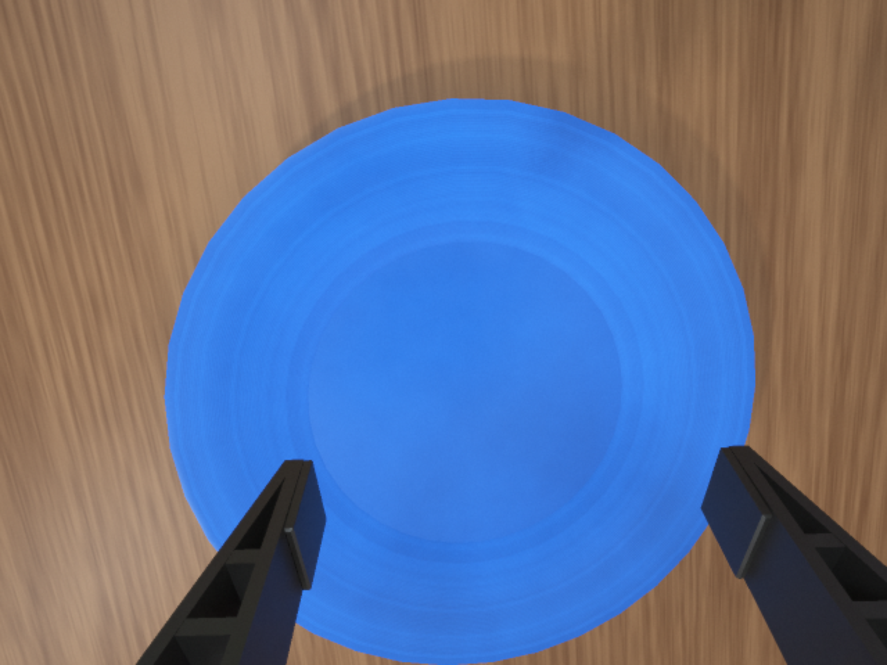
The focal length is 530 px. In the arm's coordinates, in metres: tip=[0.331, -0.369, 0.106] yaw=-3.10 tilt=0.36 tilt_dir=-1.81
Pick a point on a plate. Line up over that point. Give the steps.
Plate: pixel (466, 374)
Where the gripper would land: (456, 358)
Offset right in the image ~ 0.003 m
Offset up in the image ~ -0.007 m
Image right, in the arm's axes = (cos(yaw), sin(yaw)) = (cos(-3.10), sin(-3.10)) = (-0.999, -0.042)
Image up, in the arm's axes = (-sin(yaw), cos(yaw)) = (0.042, -0.999)
Move = offset right * image right + offset up * image up = 0.003 * (-0.999, -0.042) + (-0.007) * (0.042, -0.999) = (-0.003, 0.007) m
Goal = tip + move = (0.331, -0.369) + (-0.003, 0.007) = (0.328, -0.362) m
Distance to move = sqrt((-0.003)**2 + 0.007**2) = 0.008 m
Lined up before the move (within 0.02 m)? 0.008 < 0.02, so yes
